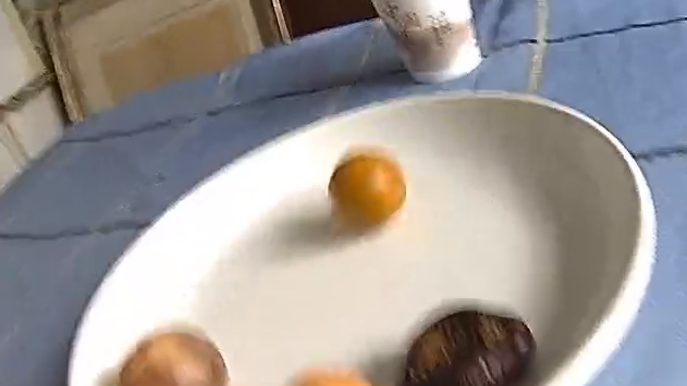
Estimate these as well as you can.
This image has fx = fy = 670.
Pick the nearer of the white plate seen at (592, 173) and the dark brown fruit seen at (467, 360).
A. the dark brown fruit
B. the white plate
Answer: A
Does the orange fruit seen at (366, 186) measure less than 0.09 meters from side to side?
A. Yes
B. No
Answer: A
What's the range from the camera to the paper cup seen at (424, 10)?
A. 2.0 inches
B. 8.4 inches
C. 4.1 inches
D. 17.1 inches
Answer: D
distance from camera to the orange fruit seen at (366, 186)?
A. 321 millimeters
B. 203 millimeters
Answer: A
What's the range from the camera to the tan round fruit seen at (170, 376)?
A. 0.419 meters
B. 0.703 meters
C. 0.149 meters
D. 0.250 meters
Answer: D
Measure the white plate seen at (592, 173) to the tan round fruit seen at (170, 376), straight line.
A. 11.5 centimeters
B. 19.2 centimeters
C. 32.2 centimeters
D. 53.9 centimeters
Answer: B
